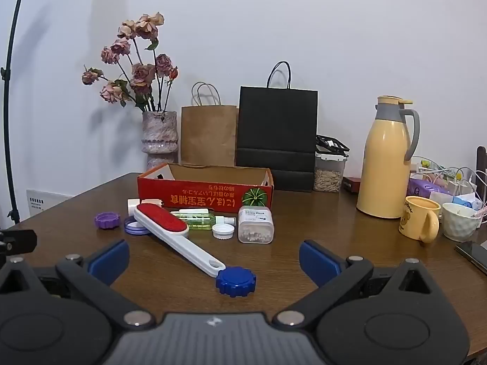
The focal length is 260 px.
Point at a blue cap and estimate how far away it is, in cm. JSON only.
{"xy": [236, 282], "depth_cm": 31.7}
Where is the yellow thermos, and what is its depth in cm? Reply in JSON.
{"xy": [386, 158], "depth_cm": 54.8}
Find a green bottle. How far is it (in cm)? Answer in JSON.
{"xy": [201, 220], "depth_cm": 50.2}
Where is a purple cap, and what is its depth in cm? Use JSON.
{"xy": [107, 220], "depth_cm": 48.5}
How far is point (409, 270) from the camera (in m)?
0.069
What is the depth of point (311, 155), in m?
0.793
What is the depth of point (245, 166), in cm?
84.5
